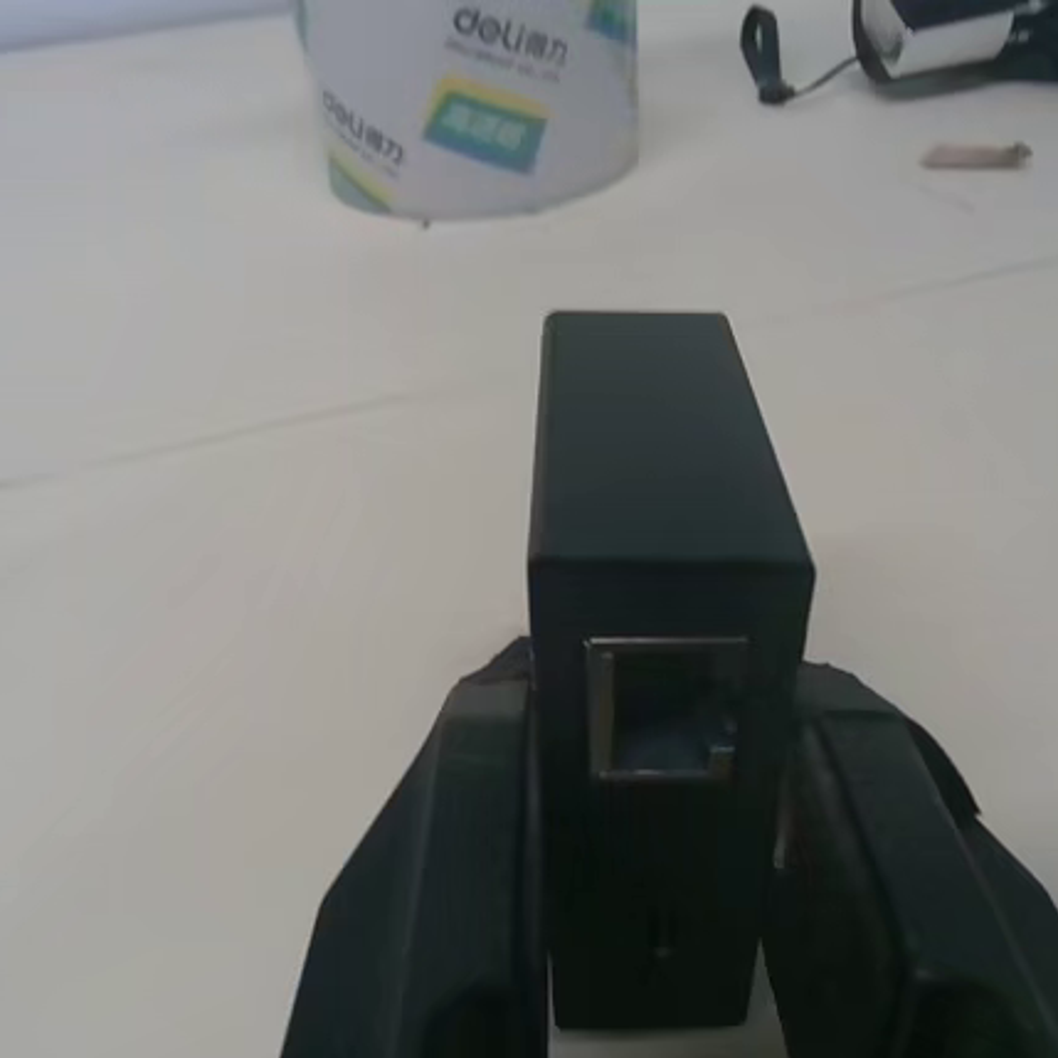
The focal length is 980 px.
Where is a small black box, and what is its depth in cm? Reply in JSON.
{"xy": [664, 617], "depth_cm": 7.0}
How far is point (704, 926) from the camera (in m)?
0.083
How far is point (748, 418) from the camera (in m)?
0.086
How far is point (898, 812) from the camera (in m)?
0.067
